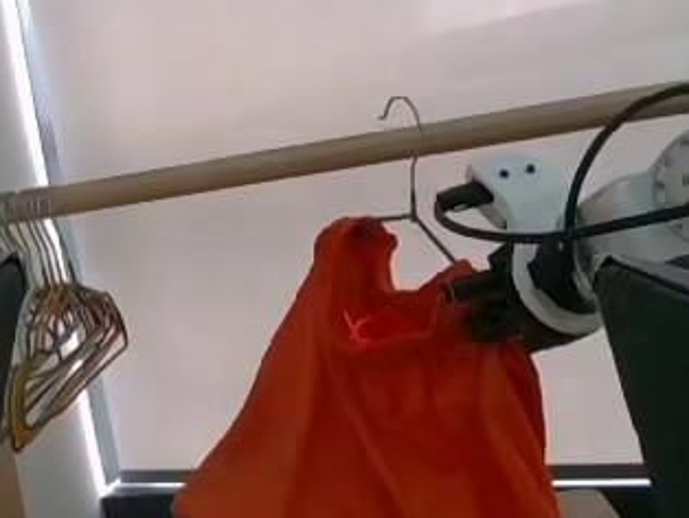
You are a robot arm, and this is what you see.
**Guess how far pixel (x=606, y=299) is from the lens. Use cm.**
11.3 cm

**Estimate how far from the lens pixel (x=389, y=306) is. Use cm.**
62.5 cm

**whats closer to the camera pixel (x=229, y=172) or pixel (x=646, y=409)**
pixel (x=646, y=409)

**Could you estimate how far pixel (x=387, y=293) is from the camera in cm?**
62.9 cm

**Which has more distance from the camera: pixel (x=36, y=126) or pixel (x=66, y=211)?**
pixel (x=36, y=126)

